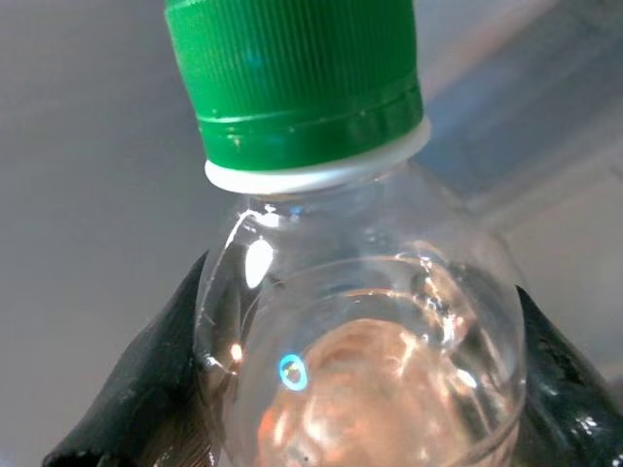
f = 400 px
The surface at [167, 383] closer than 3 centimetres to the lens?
no
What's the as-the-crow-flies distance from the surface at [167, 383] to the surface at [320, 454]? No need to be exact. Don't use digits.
three centimetres
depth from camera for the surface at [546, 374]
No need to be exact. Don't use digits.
seven centimetres
